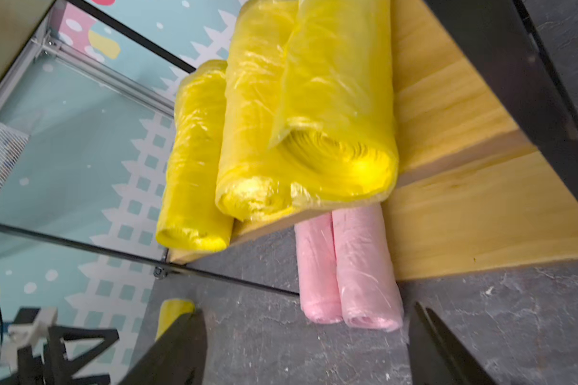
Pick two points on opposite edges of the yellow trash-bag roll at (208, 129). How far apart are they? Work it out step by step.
Physical size ≈ 13.3 cm
Opposite edges: (191, 250), (218, 60)
Size in the image = √((218 - 191)² + (250 - 60)²) = 192 px
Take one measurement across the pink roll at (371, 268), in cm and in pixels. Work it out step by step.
Physical size ≈ 4.9 cm
Opposite edges: (336, 274), (392, 266)
Size in the image = √((392 - 336)² + (274 - 266)²) = 57 px
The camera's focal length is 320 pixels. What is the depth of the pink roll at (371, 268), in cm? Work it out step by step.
Distance = focal length × physical size / size in the image = 320 × 4.9 / 57 = 27.5 cm
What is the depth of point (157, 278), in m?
0.739
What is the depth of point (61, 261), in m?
0.684
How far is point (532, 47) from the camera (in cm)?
7.9
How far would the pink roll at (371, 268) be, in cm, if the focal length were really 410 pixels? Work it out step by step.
Distance = focal length × physical size / size in the image = 410 × 4.9 / 57 = 35.2 cm
